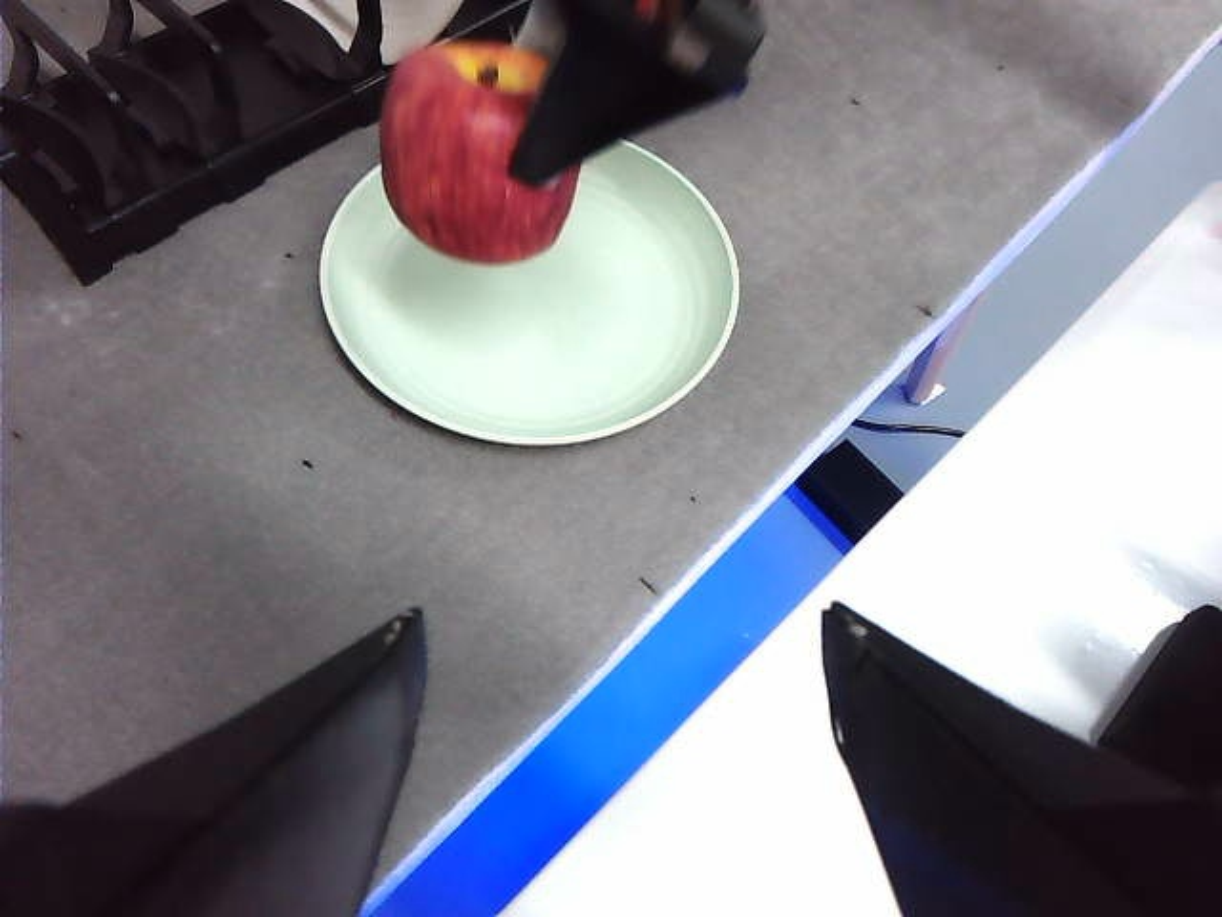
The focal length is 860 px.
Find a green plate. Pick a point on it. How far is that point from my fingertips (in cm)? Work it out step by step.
Where the fingertips would meet: pixel (624, 634), depth ≈ 13.3 cm
Green plate: pixel (569, 344), depth ≈ 42.1 cm
Forward = object depth − fingertip depth = 42.1 − 13.3 = 28.8 cm
Right of the fingertips ≈ -2.7 cm
Down from the fingertips ≈ -8.3 cm
Distance = √(forward² + right² + down²) = √(28.8² + (-2.7)² + (-8.3)²) = 30.1 cm
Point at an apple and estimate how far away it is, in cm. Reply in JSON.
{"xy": [461, 96], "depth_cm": 31.7}
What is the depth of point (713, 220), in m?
0.441
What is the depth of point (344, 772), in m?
0.100
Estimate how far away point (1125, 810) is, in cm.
6.8
